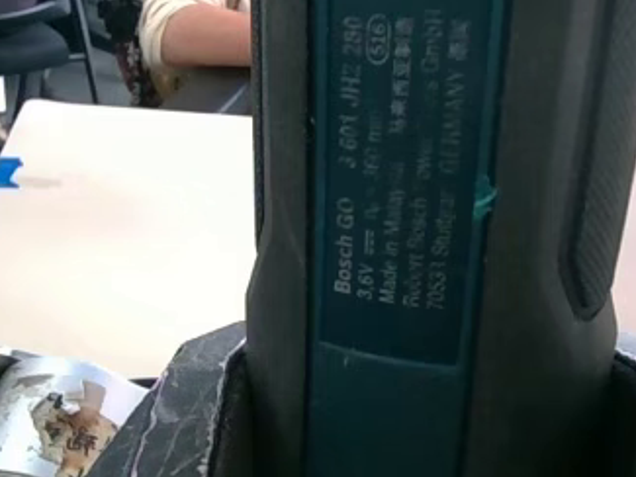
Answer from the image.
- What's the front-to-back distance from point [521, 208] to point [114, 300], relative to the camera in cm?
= 35.7
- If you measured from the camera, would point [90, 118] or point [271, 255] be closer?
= point [271, 255]
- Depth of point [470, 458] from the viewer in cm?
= 6.9
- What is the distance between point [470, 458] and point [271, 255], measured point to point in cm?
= 2.6
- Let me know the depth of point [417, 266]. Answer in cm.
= 6.3
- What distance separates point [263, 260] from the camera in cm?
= 7.0
